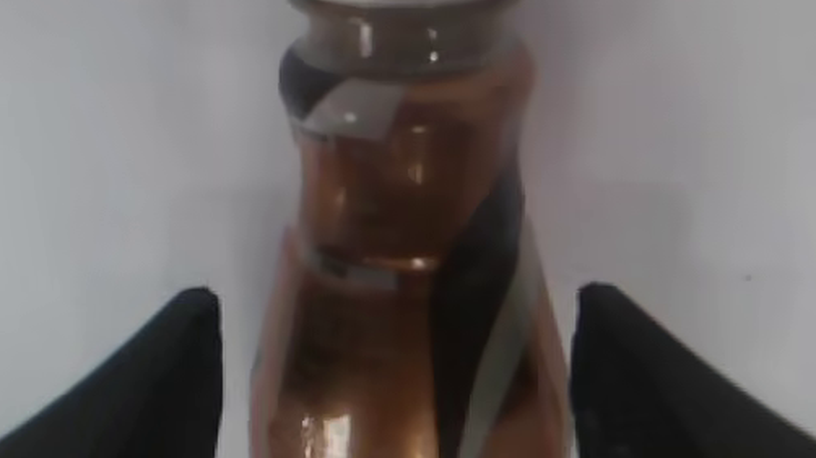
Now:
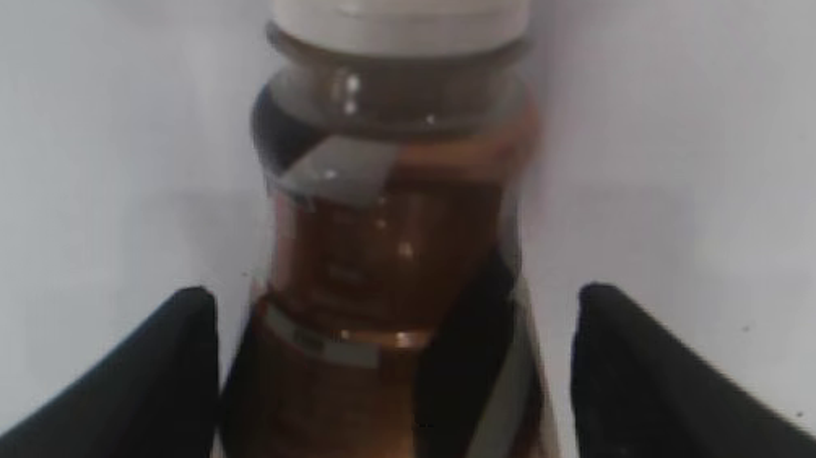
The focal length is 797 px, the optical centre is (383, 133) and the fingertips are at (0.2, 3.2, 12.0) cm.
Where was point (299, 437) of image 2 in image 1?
[328, 357]
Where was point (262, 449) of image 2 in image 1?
[296, 370]
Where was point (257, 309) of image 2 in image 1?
[290, 246]
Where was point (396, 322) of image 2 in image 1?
[411, 249]
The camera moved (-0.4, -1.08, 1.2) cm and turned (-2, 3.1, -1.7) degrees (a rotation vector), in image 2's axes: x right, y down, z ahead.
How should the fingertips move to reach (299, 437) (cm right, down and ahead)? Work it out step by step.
In image 1: (328, 357)
Lens distortion: small
With the camera's turn undone = (328, 357) rotated by (2, -3.1, 1.7) degrees = (279, 326)
Disparity in y = 326 − 437 = -111 px
Pixels from centre = 326 − 133 = 193 px
Depth = (focal length × move down − pixels from centre × move ahead) / disparity = (797 × (-1.08) − 193 × 1.2) / (-111) = (-860.76 − 231.6) / (-111) = -1092.36 / (-111) = 9.8 cm
Right of the camera = (x − centre x) × depth / focal length = (299 − 383) × 9.8 / 797 = -1.0 cm
Down from the camera = (y − centre y) × depth / focal length = (437 − 133) × 9.8 / 797 = 3.7 cm
Offset = (right, down, depth) − fingertips = (-1.0, 3.7, 9.8) − (0.2, 3.2, 12.0) = (-1.2, 0.5, -2.2) cm
Between the fingers? yes
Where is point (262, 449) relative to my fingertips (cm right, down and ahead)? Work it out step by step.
In image 1: (296, 370)
Lens distortion: small
With the camera's turn undone = (296, 370) rotated by (2, -3.1, 1.7) degrees = (247, 338)
Disparity in y = 338 − 449 = -111 px
Pixels from centre = 338 − 133 = 205 px
Depth = (focal length × move down − pixels from centre × move ahead) / disparity = (797 × (-1.08) − 205 × 1.2) / (-111) = (-860.76 − 246) / (-111) = -1106.76 / (-111) = 10.0 cm
Right of the camera = (x − centre x) × depth / focal length = (262 − 383) × 10.0 / 797 = -1.5 cm
Down from the camera = (y − centre y) × depth / focal length = (449 − 133) × 10.0 / 797 = 4.0 cm
Offset = (right, down, depth) − fingertips = (-1.5, 4.0, 10.0) − (0.2, 3.2, 12.0) = (-1.7, 0.8, -2.0) cm
Between the fingers? yes
